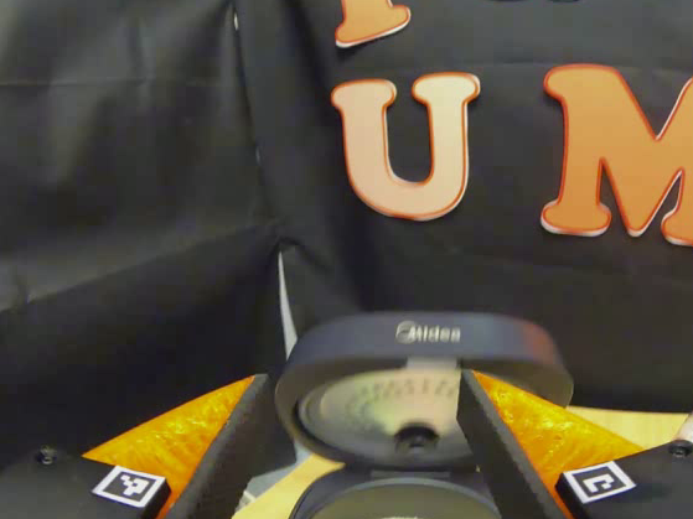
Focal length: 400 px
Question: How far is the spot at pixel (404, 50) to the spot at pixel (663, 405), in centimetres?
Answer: 99.0

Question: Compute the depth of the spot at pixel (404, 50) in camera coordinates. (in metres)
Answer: 0.688

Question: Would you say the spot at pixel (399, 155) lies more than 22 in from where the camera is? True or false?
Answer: True.

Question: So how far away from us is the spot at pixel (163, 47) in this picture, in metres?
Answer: 0.726

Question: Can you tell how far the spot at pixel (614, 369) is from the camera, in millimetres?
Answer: 618

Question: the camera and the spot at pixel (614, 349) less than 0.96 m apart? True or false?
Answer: True.

